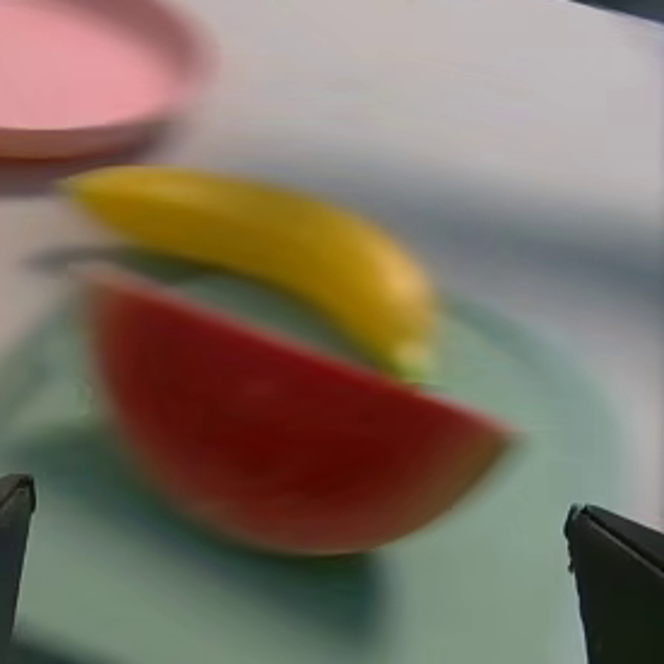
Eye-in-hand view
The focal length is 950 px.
If the robot picked up the red watermelon wedge at (294, 448) and set it down at the curved yellow banana at (287, 241), would the object move farther from the camera or closer to the camera?

Farther

Down or up in the picture: which way must the red watermelon wedge at (294, 448) go to end up at the curved yellow banana at (287, 241)?

Up

